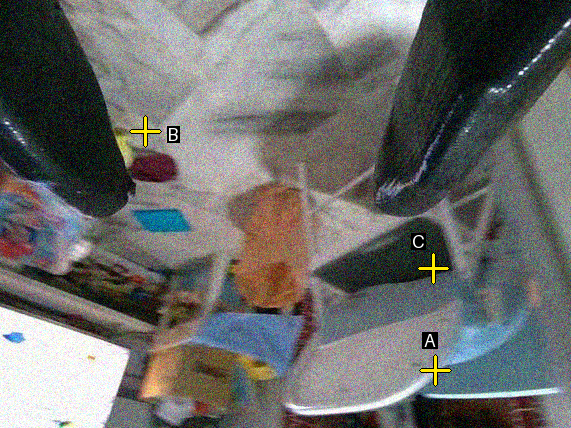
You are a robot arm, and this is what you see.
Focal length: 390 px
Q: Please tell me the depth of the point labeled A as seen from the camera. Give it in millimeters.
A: 563
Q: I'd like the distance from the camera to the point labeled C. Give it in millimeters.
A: 867
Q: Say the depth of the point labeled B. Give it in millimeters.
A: 1158
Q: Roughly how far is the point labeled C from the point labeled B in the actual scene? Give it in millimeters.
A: 885
